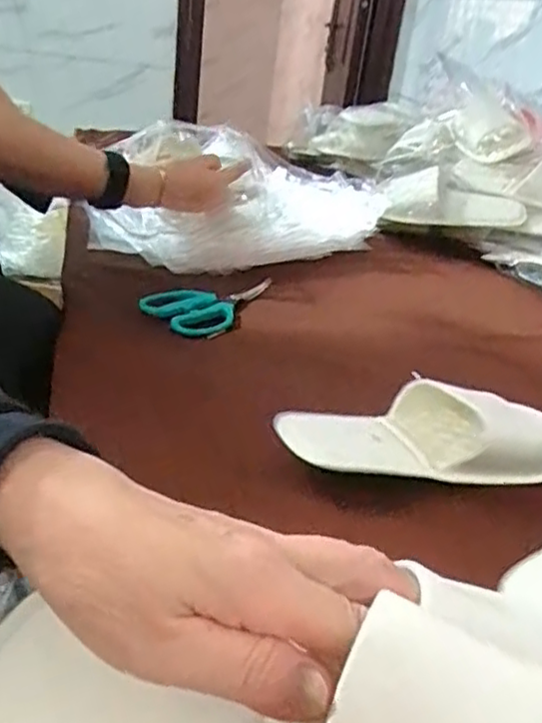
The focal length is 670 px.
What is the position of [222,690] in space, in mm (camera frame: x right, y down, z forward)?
(-15, 99, 203)

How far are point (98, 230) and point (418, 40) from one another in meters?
2.147

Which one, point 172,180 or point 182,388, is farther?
point 172,180

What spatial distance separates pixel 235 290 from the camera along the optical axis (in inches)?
28.55

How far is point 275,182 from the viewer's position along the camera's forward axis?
1008 millimetres

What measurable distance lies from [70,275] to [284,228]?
27.4cm

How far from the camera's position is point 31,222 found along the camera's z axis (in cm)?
236.4

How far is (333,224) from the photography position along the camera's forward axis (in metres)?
0.881

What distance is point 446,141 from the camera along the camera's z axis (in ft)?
3.650

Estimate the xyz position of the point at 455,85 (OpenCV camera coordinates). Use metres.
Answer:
(0.337, -0.504, 1.217)

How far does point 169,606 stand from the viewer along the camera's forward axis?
0.205 metres

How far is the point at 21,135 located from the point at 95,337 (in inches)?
8.23

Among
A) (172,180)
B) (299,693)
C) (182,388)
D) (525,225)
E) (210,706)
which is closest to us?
(299,693)

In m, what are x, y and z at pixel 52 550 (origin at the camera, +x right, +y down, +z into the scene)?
(-0.070, 0.061, 0.217)

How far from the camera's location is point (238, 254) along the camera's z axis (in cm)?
81.4

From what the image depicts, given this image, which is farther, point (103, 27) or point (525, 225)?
point (103, 27)

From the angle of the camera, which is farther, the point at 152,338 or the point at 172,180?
the point at 172,180

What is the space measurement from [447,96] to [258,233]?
61.2cm

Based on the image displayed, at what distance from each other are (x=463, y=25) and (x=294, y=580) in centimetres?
257.3

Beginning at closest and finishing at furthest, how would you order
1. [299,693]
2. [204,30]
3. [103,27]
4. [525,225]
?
[299,693]
[525,225]
[103,27]
[204,30]

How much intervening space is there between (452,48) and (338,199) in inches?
71.00

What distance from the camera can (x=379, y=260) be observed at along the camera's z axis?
2.927 feet

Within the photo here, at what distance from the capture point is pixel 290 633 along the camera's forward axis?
8.32 inches
